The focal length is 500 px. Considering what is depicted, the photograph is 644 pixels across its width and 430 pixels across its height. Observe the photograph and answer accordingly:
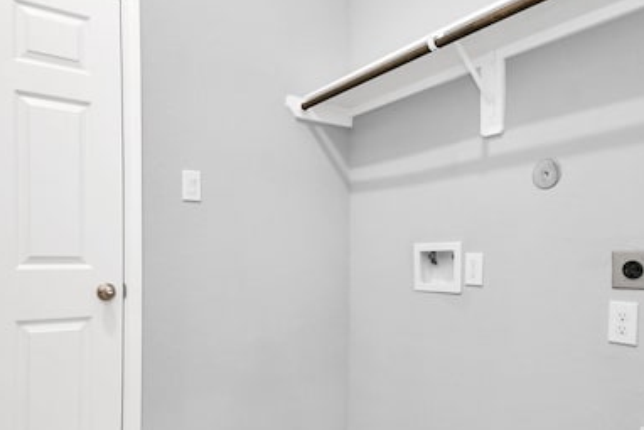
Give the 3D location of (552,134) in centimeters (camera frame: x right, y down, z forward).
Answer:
(69, -23, 154)

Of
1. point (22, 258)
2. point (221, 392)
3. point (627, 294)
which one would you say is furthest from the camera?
point (221, 392)

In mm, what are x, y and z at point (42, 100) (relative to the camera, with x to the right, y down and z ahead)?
(-901, -363, 1645)

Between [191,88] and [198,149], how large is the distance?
0.75ft

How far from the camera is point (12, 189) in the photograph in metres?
1.58

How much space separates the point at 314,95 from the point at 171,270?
2.94ft

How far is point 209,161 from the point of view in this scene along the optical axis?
1.96 m

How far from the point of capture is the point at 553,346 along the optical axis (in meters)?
1.48

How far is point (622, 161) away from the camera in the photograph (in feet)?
4.50

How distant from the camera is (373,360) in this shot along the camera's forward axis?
213 centimetres

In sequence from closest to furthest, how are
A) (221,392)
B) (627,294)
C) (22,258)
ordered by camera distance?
(627,294)
(22,258)
(221,392)

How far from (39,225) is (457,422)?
157cm

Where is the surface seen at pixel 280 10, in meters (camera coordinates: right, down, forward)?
(-0.18, -0.84, 2.19)

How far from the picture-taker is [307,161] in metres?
2.21

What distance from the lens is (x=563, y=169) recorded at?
1.50m

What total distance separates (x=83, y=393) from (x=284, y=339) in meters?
0.79

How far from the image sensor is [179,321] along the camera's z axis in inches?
72.7

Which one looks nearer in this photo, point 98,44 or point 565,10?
point 565,10

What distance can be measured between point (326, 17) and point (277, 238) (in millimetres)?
1021

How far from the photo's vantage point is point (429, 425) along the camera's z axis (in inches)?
72.8

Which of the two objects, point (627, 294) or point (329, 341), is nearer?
point (627, 294)

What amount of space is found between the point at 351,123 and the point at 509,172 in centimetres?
86

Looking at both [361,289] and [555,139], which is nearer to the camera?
[555,139]
